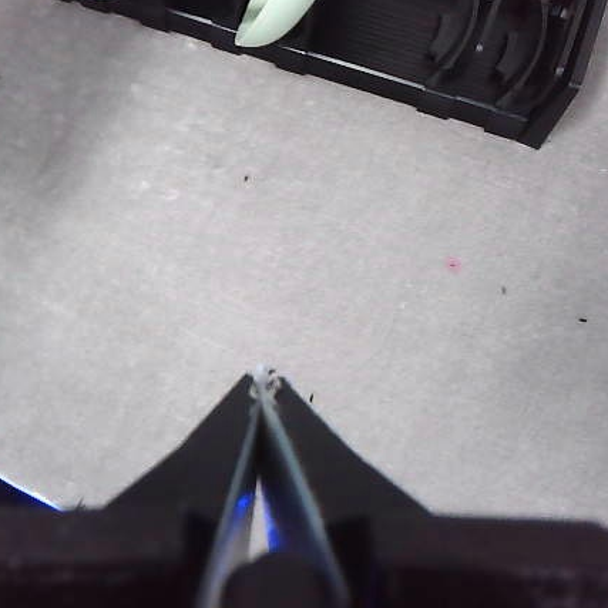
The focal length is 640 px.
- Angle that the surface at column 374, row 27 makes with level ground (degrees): 1
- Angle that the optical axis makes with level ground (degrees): 77
